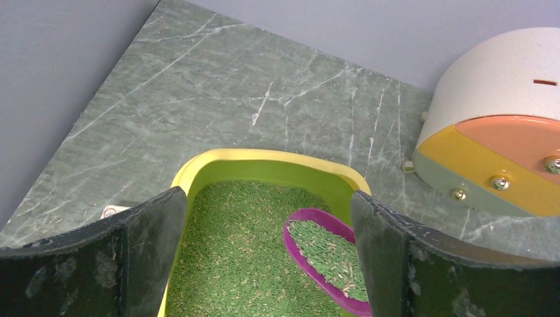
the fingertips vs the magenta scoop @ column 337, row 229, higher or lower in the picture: higher
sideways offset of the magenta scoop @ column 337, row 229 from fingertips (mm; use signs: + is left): -62
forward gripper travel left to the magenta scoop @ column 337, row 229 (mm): 43
